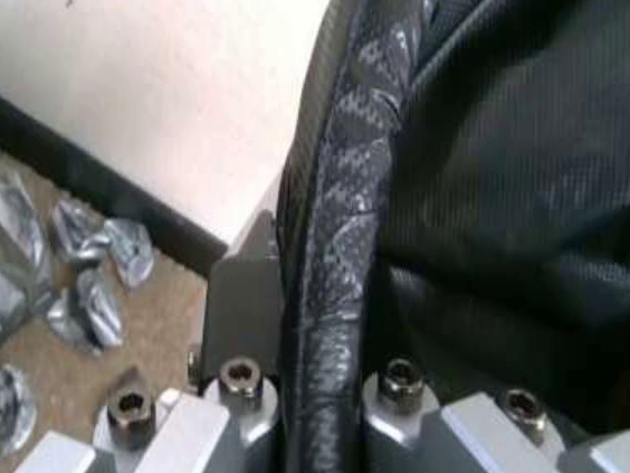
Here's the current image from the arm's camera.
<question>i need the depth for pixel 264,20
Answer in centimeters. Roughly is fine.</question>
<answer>I'd estimate 41 cm.</answer>
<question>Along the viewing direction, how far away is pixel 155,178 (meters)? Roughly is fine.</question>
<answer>Around 0.52 m.</answer>
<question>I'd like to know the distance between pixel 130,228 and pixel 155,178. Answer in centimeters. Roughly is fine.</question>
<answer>Looks like 6 cm.</answer>
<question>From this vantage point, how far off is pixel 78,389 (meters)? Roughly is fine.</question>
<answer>The depth is 0.48 m.</answer>
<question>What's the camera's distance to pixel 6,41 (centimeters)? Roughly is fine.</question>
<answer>Roughly 42 cm from the viewpoint.</answer>
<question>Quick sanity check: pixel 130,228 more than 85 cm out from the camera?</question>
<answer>No</answer>
